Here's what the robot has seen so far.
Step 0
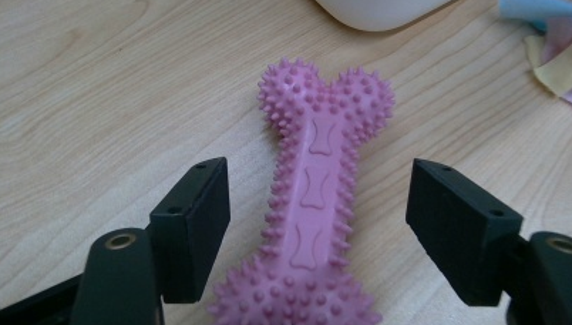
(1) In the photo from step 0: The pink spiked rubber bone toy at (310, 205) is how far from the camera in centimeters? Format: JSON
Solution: {"value_cm": 8.9}
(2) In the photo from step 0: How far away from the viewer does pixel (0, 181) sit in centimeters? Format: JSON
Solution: {"value_cm": 14.0}
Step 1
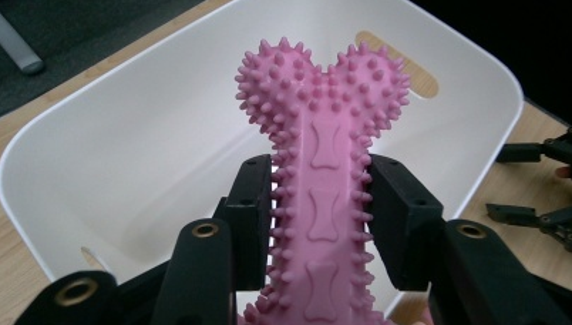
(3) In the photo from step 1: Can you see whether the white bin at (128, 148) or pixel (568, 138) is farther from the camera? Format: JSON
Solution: {"value": "pixel (568, 138)"}
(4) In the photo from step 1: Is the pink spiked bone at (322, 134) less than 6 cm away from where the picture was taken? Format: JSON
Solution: {"value": false}
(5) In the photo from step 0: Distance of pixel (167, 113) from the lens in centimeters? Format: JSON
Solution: {"value_cm": 15.3}
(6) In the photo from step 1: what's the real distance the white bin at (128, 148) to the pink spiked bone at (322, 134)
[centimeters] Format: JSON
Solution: {"value_cm": 17.0}
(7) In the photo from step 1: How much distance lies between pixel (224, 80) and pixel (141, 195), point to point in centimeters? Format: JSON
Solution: {"value_cm": 11.7}
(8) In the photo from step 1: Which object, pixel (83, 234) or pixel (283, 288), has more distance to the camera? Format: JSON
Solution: {"value": "pixel (83, 234)"}
